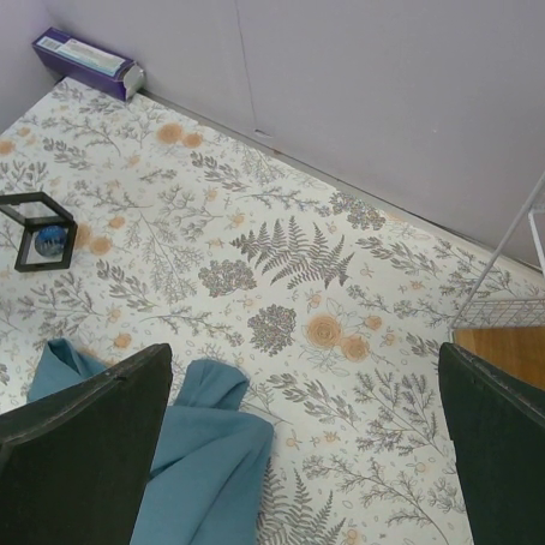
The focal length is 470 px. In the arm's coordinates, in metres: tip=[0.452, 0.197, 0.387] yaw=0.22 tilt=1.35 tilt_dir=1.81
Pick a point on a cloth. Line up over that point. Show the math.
Cloth: pixel (196, 521)
Where the gripper would land: (333, 480)
Gap right in the picture ≈ -0.121 m
Gap up in the picture ≈ -0.041 m
Picture right, in the arm's axes = (cos(yaw), sin(yaw)) = (cos(0.22), sin(0.22)) = (0.976, 0.218)
Picture up, in the arm's axes = (-sin(yaw), cos(yaw)) = (-0.218, 0.976)
Move = gap right × picture right + gap up × picture up = -0.121 × (0.976, 0.218) + (-0.041) × (-0.218, 0.976) = (-0.109, -0.066) m
Goal = tip + move = (0.452, 0.197) + (-0.109, -0.066) = (0.343, 0.131) m
Length of the move = √((-0.109)² + (-0.066)²) = 0.127 m
Lined up before moving (within 0.02 m)? 0.127 ≥ 0.02, so no
